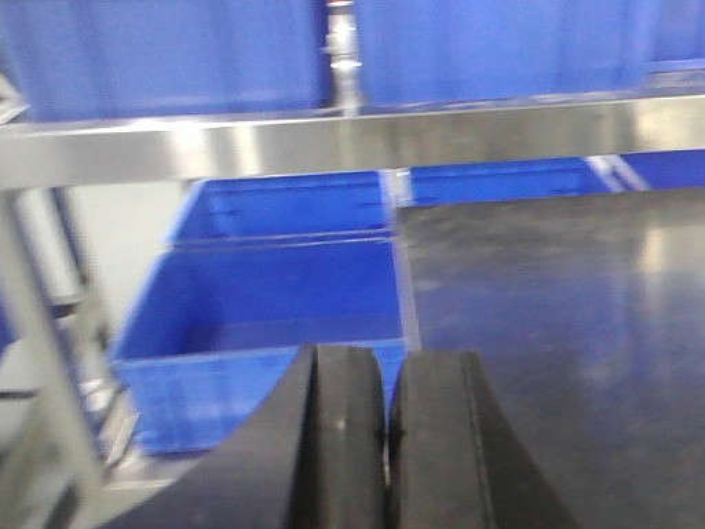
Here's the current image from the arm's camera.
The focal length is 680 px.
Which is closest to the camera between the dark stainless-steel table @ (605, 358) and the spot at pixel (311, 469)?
The spot at pixel (311, 469).
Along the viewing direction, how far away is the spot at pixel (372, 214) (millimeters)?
1636 mm.
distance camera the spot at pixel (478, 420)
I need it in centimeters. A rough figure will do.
10 cm.
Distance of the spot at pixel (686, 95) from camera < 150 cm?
Yes.
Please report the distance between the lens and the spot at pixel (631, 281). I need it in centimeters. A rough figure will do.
57 cm.
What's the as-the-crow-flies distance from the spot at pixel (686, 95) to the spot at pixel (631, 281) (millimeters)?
242 mm.
